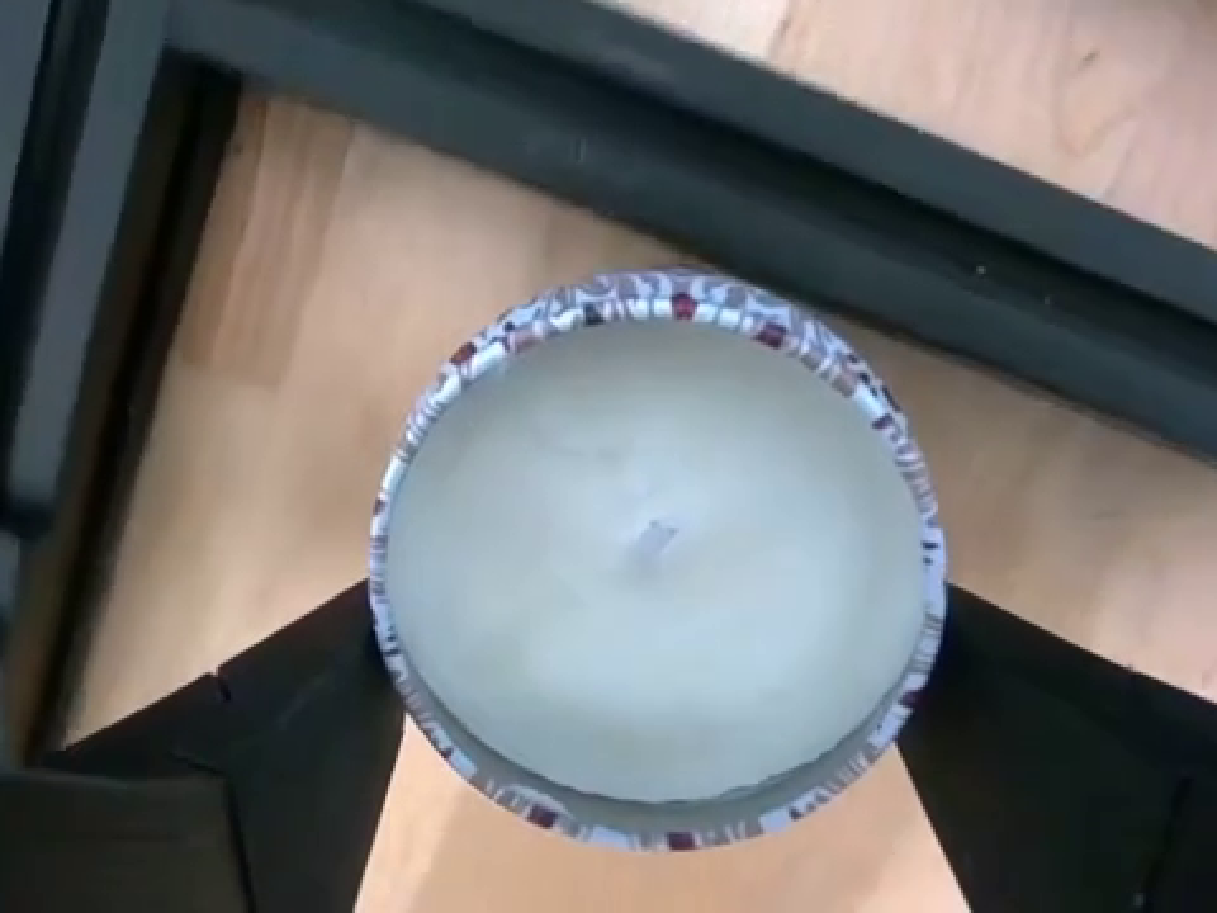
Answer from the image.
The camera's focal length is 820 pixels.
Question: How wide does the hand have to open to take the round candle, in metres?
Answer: Approximately 0.055 m

